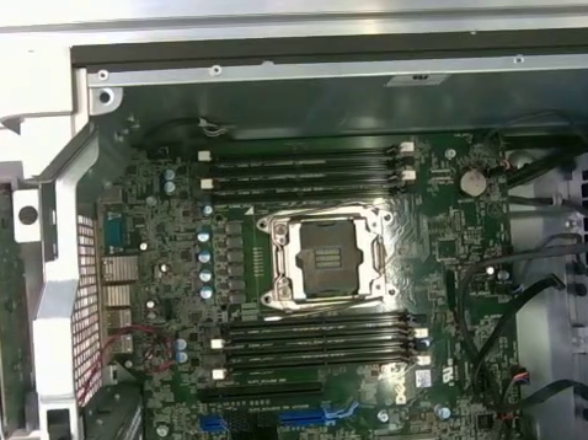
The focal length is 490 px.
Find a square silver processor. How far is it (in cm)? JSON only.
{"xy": [330, 250], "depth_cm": 36.1}
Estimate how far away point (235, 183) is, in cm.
36.0
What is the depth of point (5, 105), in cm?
21.3
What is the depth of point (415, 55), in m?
0.223
